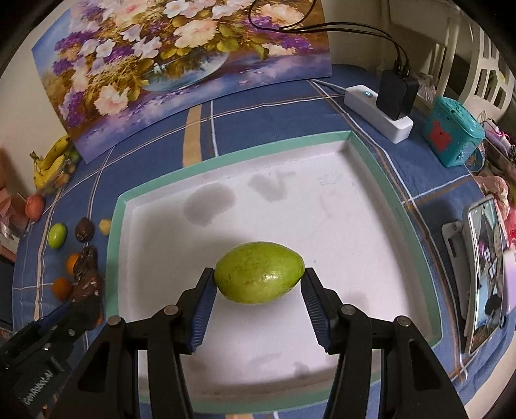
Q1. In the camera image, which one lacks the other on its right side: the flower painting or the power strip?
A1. the power strip

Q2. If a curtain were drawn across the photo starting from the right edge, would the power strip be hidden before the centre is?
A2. yes

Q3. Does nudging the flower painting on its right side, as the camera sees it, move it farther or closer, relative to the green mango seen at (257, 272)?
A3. farther

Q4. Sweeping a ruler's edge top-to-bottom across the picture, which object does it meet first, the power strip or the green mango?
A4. the power strip

